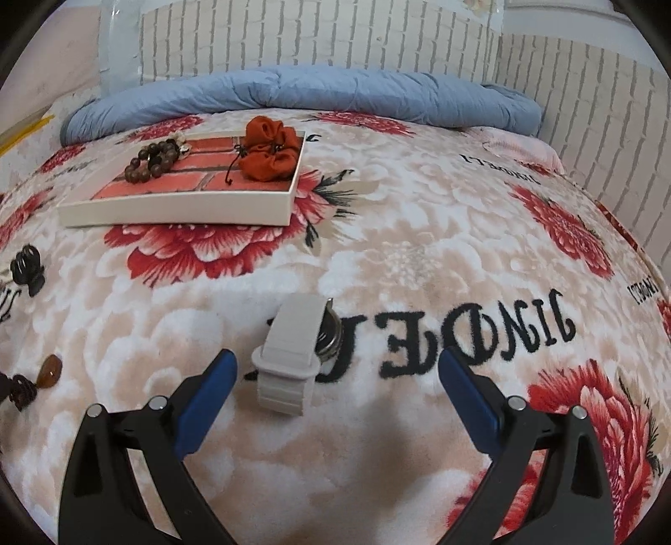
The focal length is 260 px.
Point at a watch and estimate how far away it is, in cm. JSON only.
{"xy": [304, 339], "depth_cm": 10.3}
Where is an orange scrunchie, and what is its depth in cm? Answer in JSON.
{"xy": [271, 144], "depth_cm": 28.7}
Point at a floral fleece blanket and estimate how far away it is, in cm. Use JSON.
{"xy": [436, 241], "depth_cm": 23.4}
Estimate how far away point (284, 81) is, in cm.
62.9
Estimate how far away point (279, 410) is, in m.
0.100
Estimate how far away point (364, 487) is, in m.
0.088
